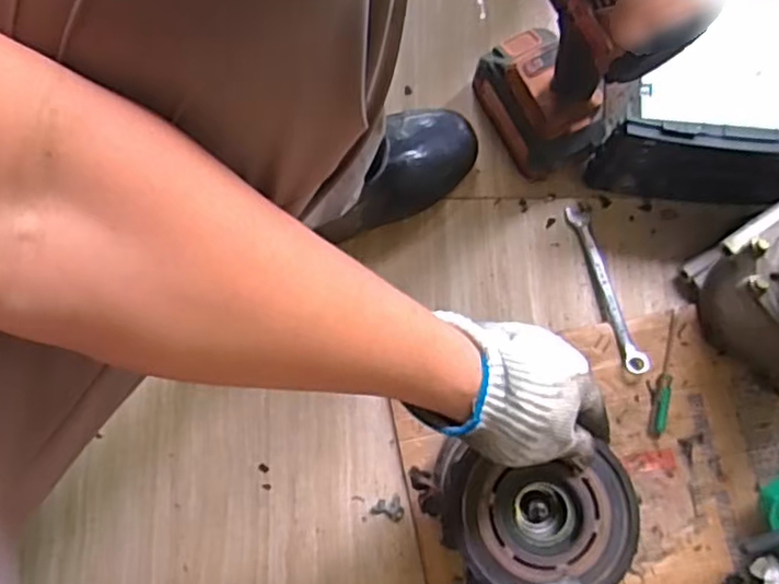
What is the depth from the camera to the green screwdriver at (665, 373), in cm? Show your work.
Edges: (670, 314), (659, 440)
Actual size across the line of sight ≈ 12.0 cm
Size in pixels = √((670 − 659)² + (440 − 314)²) = 126 px
Focal length ≈ 700 px
Depth = focal length × actual size / size in pixels = 700 × 12.0 / 126 = 66.7 cm
